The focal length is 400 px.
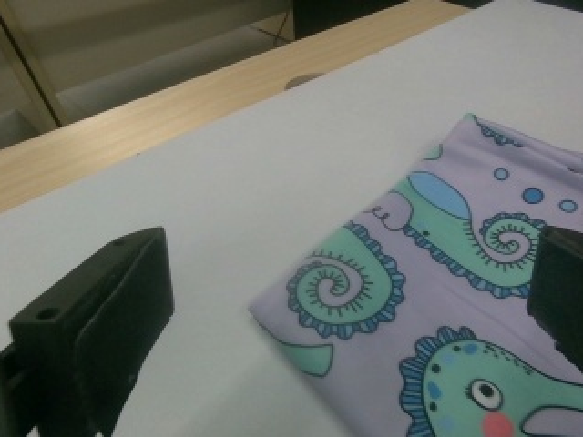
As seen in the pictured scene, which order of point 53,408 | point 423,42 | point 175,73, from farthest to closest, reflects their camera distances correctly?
point 175,73
point 423,42
point 53,408

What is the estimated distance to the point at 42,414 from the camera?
63mm

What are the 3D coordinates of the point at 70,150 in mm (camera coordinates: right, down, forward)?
(-148, -46, 269)

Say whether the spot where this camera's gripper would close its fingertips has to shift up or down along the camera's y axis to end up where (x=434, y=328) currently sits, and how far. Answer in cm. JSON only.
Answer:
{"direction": "down", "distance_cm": 3.1}

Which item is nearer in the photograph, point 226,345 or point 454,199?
point 226,345

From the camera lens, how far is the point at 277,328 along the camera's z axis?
0.445ft

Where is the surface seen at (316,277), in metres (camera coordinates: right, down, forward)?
(0.009, 0.022, 0.144)

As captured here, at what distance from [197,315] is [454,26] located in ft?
1.090

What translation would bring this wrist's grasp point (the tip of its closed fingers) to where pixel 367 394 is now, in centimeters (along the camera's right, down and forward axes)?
(0.8, 4.7, 0.6)

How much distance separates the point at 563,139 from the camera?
218 mm

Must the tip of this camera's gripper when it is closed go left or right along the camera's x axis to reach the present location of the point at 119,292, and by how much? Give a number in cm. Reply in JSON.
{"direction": "left", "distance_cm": 4.7}

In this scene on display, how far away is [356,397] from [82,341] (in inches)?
3.29

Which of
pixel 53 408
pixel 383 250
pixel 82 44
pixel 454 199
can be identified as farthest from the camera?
pixel 82 44

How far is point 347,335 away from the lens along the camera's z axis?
130 mm

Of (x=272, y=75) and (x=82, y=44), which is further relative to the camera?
(x=82, y=44)

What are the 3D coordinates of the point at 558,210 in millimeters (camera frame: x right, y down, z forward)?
(110, -3, 157)

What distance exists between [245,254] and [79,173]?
14.6 centimetres

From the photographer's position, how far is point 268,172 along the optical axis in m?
0.208

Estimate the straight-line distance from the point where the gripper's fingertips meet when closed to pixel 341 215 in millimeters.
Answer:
72

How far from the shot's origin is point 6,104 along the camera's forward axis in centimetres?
108.8

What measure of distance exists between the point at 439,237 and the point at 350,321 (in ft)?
0.185

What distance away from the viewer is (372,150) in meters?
0.218

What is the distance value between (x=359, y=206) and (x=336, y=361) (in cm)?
8.2

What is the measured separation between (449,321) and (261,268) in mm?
75

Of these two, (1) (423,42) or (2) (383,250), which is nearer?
(2) (383,250)

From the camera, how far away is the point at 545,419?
0.351 ft

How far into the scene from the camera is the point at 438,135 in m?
0.224
